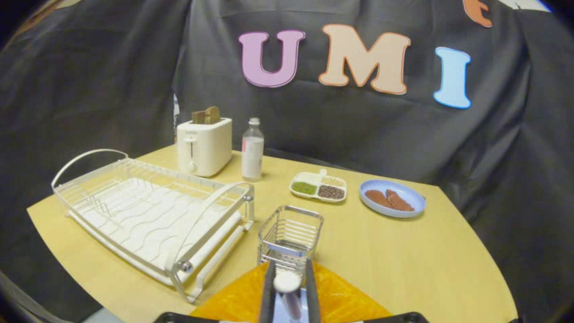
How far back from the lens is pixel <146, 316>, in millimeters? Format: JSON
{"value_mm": 192}
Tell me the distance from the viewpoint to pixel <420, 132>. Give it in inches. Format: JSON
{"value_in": 30.7}
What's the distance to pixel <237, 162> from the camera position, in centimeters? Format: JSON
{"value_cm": 79.3}
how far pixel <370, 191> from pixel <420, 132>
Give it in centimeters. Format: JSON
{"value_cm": 41.7}
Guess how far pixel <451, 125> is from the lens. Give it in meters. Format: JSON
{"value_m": 0.719}
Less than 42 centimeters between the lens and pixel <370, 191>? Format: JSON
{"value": false}
